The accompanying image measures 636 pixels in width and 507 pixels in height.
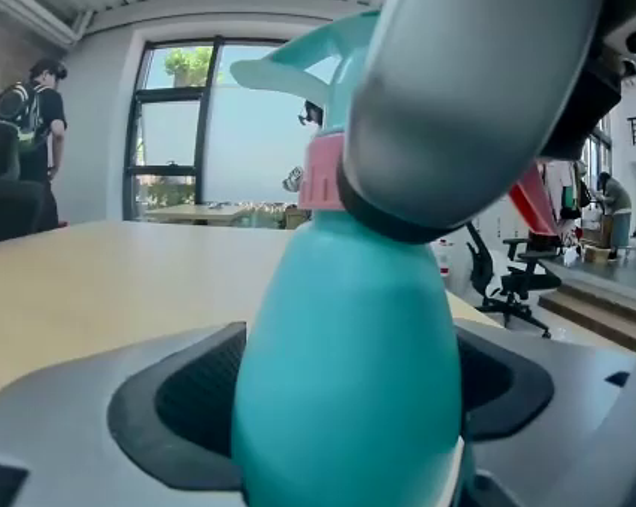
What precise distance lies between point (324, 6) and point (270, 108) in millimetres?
1118

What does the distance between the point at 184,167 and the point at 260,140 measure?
0.811 meters

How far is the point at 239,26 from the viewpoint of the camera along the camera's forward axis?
1419 mm

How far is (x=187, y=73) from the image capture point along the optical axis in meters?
1.687

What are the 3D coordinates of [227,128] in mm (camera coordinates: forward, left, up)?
(1933, 911, 1187)

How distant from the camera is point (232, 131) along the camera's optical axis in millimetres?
1950

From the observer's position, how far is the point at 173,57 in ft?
5.255

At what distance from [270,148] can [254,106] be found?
18.12 inches

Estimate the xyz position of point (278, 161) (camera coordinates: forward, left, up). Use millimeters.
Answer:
(2093, 403, 894)

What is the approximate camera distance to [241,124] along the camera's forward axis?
1937 millimetres

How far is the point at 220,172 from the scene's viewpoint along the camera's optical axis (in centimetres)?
205.5

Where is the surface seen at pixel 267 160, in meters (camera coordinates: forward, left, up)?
(2.076, 0.505, 0.904)

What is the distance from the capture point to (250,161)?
2.061 m

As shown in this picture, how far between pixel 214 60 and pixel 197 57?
21.6cm

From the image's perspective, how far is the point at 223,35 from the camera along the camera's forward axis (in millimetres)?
1538

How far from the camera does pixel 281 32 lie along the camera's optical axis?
1.528 m
